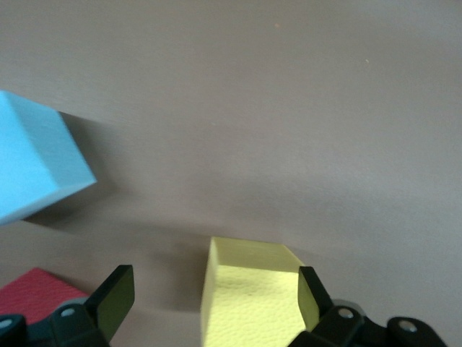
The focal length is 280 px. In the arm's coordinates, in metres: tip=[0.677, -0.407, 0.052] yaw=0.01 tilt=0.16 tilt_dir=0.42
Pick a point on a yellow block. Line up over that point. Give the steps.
Yellow block: pixel (249, 310)
Going straight down, the gripper lands at: (215, 282)
Error right in the image ≈ 0.019 m
Error up in the image ≈ -0.016 m
Image right, in the arm's axes = (cos(yaw), sin(yaw)) = (cos(0.01), sin(0.01)) = (1.000, 0.010)
Image up, in the arm's axes = (-sin(yaw), cos(yaw)) = (-0.010, 1.000)
Move = error right × image right + error up × image up = 0.019 × (1.000, 0.010) + (-0.016) × (-0.010, 1.000) = (0.019, -0.016) m
Goal = tip + move = (0.677, -0.407) + (0.019, -0.016) = (0.696, -0.423) m
Distance to move = √(0.019² + (-0.016)²) = 0.025 m
Lined up already (within 0.02 m)? 0.025 ≥ 0.02, so no
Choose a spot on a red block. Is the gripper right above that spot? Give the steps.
Red block: pixel (32, 296)
Going straight down, the gripper lands at: (215, 282)
Error right in the image ≈ -0.116 m
Error up in the image ≈ -0.013 m
Image right, in the arm's axes = (cos(yaw), sin(yaw)) = (cos(0.01), sin(0.01)) = (1.000, 0.010)
Image up, in the arm's axes = (-sin(yaw), cos(yaw)) = (-0.010, 1.000)
Move = error right × image right + error up × image up = -0.116 × (1.000, 0.010) + (-0.013) × (-0.010, 1.000) = (-0.116, -0.014) m
Goal = tip + move = (0.677, -0.407) + (-0.116, -0.014) = (0.561, -0.421) m
Distance to move = √((-0.116)² + (-0.014)²) = 0.117 m
Lined up (within 0.02 m)? 0.117 ≥ 0.02, so no
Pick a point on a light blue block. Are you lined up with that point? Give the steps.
Light blue block: pixel (44, 168)
Going straight down, the gripper lands at: (215, 282)
Error right in the image ≈ -0.090 m
Error up in the image ≈ 0.069 m
Image right, in the arm's axes = (cos(yaw), sin(yaw)) = (cos(0.01), sin(0.01)) = (1.000, 0.010)
Image up, in the arm's axes = (-sin(yaw), cos(yaw)) = (-0.010, 1.000)
Move = error right × image right + error up × image up = -0.090 × (1.000, 0.010) + 0.069 × (-0.010, 1.000) = (-0.091, 0.068) m
Goal = tip + move = (0.677, -0.407) + (-0.091, 0.068) = (0.586, -0.339) m
Distance to move = √((-0.091)² + 0.068²) = 0.114 m
Lined up (within 0.02 m)? 0.114 ≥ 0.02, so no
